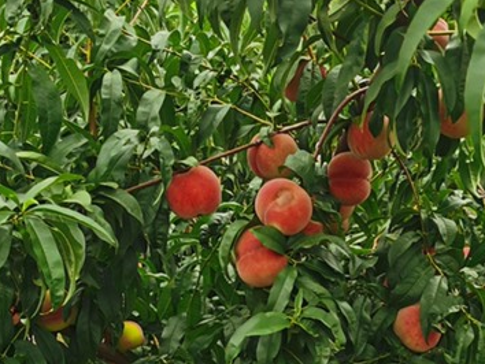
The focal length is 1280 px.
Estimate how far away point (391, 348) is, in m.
1.640
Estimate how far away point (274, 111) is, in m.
1.755
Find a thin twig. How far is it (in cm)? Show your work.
Location: (222, 153)
Edges: (128, 190), (317, 119)
Size in the image = √((317 − 128)² + (190 − 119)²) = 202 px
Actual size ≈ 25.8 cm
Distance from the camera = focal length × actual size / size in the image = 1280 × 25.8 / 202 = 163.5 cm
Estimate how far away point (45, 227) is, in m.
1.320
